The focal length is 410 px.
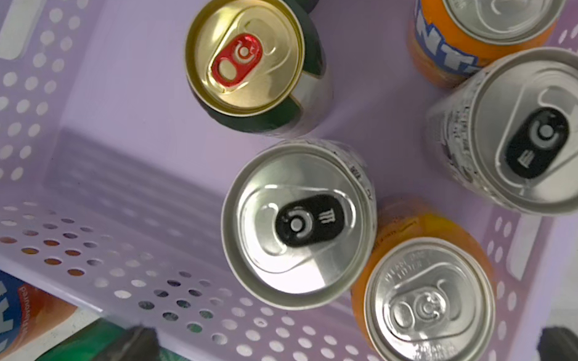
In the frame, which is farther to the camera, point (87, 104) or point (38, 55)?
point (87, 104)

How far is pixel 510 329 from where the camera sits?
0.672 feet

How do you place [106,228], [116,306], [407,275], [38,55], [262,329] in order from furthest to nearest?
[106,228] → [38,55] → [262,329] → [116,306] → [407,275]

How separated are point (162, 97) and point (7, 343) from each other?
0.160 meters

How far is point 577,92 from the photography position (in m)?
0.131

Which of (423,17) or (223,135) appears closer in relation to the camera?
(423,17)

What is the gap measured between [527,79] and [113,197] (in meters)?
0.288

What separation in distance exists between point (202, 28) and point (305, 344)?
0.610 feet

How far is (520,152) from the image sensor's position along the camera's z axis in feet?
0.446

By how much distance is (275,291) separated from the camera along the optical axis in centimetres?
16.0

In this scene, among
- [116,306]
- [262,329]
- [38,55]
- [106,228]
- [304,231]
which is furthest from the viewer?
[106,228]

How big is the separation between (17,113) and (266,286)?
0.228 meters

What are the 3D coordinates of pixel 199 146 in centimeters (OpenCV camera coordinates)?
(-6.2, -2.5, 31.1)

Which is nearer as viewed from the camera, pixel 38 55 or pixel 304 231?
pixel 304 231

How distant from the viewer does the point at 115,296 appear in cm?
25.3

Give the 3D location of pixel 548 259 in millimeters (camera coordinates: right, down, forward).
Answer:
(127, 36, 194)

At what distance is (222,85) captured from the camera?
187 millimetres

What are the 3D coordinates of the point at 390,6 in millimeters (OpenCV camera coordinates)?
(72, -116, 275)

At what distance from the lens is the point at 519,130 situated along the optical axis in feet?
0.445

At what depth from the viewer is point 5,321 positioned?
0.266 metres

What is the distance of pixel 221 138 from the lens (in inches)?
12.11

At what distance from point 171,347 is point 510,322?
0.172 meters

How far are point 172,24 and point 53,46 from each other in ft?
0.251
